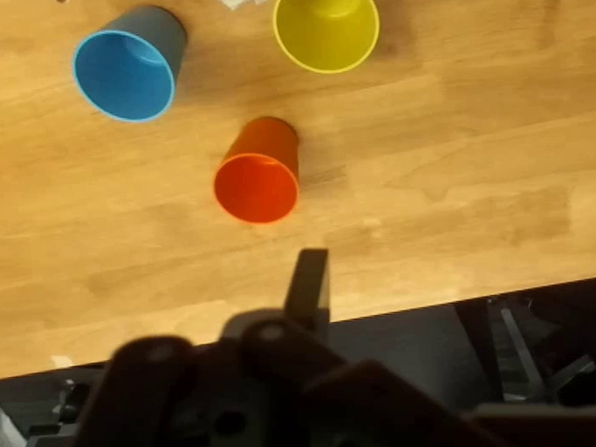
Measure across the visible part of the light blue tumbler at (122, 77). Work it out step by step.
Real size ≈ 9.3 cm
Opposite edges: (114, 117), (139, 7)
Apparent size = √((139 − 114)² + (117 − 7)²) = 113 px
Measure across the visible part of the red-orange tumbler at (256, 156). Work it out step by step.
Real size ≈ 9.7 cm
Opposite edges: (256, 119), (256, 223)
Apparent size = 223 − 119 = 104 px
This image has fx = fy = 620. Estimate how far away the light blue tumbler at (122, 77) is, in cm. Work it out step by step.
Distance from the camera = focal length × real size ÷ apparent size = 620 × 9.3 ÷ 113 = 51.0 cm
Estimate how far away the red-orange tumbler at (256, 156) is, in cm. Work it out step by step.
Distance from the camera = focal length × real size ÷ apparent size = 620 × 9.7 ÷ 104 = 57.8 cm
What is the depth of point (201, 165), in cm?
63.2
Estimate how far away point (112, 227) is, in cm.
68.4
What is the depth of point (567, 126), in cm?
60.1
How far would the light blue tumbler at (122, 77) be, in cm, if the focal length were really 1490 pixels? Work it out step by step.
Distance from the camera = focal length × real size ÷ apparent size = 1490 × 9.3 ÷ 113 = 122.6 cm
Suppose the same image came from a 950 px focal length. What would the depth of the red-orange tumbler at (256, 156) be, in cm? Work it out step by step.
Distance from the camera = focal length × real size ÷ apparent size = 950 × 9.7 ÷ 104 = 88.6 cm
